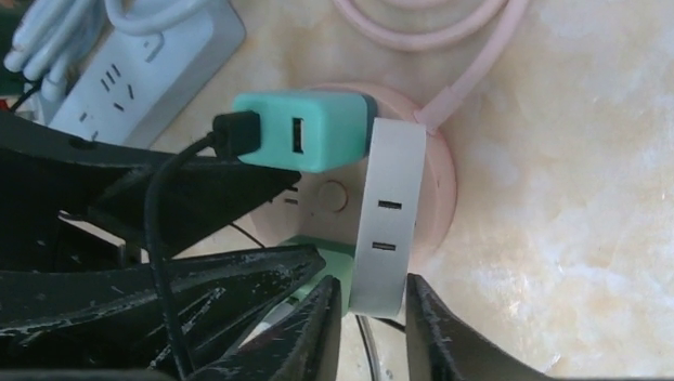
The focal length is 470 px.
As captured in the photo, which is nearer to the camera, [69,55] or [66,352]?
[66,352]

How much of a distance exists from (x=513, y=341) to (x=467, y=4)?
0.159 metres

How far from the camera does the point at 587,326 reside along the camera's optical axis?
20.1 centimetres

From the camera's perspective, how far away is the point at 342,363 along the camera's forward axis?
0.895ft

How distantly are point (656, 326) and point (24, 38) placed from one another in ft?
1.136

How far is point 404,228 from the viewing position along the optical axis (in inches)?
5.54

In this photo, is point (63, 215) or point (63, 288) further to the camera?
point (63, 215)

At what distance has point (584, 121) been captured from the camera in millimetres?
186

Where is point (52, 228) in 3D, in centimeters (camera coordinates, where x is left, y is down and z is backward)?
(10.5, 1.5, -18.4)

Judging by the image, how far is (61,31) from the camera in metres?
0.273

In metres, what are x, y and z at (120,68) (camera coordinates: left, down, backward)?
(0.114, -0.065, -0.266)

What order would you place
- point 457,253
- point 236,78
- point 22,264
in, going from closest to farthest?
point 22,264 < point 457,253 < point 236,78

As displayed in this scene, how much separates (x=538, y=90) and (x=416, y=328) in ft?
0.433

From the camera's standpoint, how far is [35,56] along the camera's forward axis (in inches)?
11.17

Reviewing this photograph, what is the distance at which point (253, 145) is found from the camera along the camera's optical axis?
0.539 feet

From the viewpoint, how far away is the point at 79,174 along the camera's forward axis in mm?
179

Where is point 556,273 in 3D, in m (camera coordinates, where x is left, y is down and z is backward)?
(-0.101, 0.038, -0.204)

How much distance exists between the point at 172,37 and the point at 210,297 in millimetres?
144

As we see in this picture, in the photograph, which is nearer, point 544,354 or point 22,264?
point 22,264

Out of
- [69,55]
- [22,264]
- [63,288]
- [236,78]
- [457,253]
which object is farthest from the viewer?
[69,55]

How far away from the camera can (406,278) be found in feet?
0.466

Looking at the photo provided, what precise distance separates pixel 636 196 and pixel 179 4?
0.670 feet

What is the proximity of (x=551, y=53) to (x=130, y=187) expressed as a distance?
17.5 centimetres
